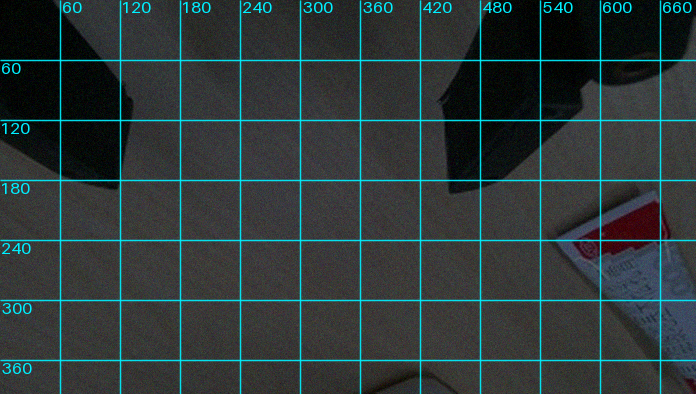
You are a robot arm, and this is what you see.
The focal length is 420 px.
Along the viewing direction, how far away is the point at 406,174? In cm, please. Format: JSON {"value_cm": 14.5}
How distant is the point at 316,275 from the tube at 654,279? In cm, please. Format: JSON {"value_cm": 12.3}
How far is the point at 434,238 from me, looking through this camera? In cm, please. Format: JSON {"value_cm": 15.9}
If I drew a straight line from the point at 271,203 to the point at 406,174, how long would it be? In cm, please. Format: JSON {"value_cm": 4.9}
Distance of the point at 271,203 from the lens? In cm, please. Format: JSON {"value_cm": 15.0}
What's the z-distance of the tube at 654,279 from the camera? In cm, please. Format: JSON {"value_cm": 15.4}
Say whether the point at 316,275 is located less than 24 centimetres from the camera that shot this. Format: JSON {"value": true}
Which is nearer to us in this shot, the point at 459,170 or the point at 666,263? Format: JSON {"value": "point at 459,170"}
